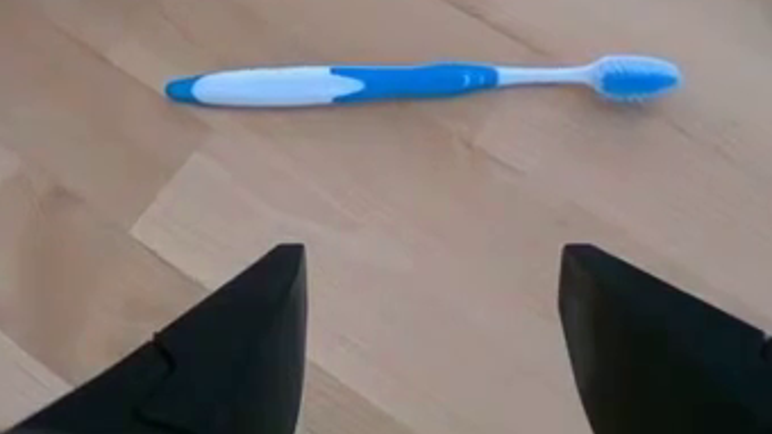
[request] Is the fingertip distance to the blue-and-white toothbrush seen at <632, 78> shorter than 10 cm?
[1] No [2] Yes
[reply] 1
